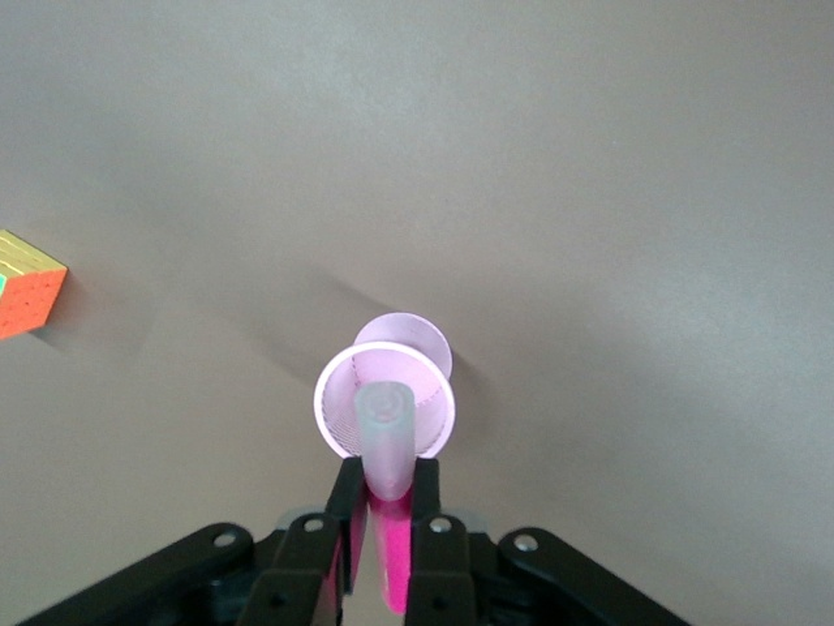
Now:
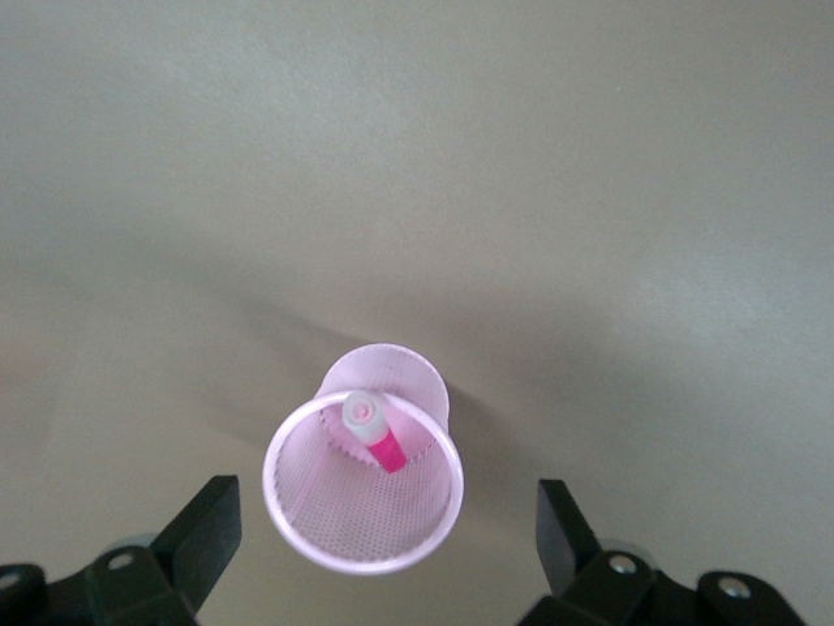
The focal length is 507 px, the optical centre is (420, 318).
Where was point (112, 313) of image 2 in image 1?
[203, 261]
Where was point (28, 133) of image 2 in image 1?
[159, 117]
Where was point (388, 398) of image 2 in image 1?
[409, 350]
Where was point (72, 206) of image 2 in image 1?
[184, 176]
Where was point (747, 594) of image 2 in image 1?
on the gripper
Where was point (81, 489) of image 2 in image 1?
[160, 393]
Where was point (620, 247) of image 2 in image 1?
[600, 262]
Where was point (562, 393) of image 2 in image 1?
[540, 369]
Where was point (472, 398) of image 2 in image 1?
[470, 363]
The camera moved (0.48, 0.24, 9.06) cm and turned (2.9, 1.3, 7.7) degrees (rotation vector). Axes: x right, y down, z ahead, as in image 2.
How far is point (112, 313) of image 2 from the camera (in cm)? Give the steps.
Match in image 1: (203, 261)
Lens distortion: small
Without the rotation = (203, 261) rotated by (-2.9, -1.3, -7.7) degrees = (186, 317)
Shift in x = 186 − 112 = 74 px
Pixels from centre = 186 − 420 = -234 px
Depth = (focal length × move right − pixels from centre × move ahead) ÷ shift = (507 × 0.48 − (-234) × 9.06) ÷ 74 = (243.36 − (-2120.04)) ÷ 74 = 2363.4 ÷ 74 = 31.9 cm
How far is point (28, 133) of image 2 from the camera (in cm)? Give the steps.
Match in image 1: (159, 117)
Lens distortion: small
Without the rotation = (159, 117) rotated by (-2.9, -1.3, -7.7) degrees = (126, 181)
Shift in x = 126 − 28 = 98 px
Pixels from centre = 126 − 420 = -294 px
Depth = (focal length × move right − pixels from centre × move ahead) ÷ shift = (507 × 0.48 − (-294) × 9.06) ÷ 98 = (243.36 − (-2663.64)) ÷ 98 = 2907 ÷ 98 = 29.7 cm
